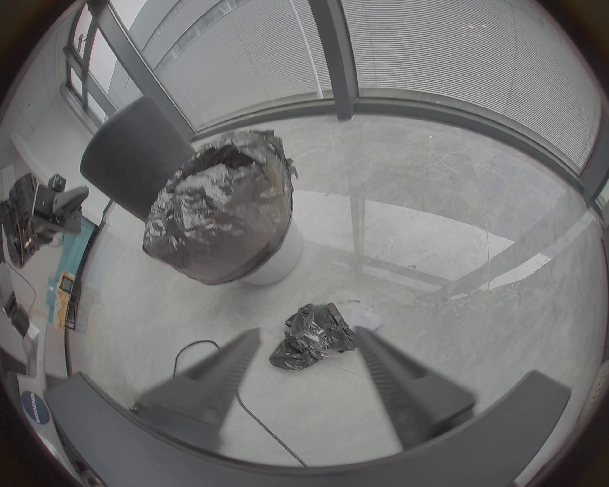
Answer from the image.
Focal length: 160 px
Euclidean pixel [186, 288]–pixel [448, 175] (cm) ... 80.4
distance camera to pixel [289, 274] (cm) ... 35.7
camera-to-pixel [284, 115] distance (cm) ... 72.1
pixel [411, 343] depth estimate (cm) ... 22.6
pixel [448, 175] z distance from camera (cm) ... 33.4
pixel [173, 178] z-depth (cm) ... 24.2
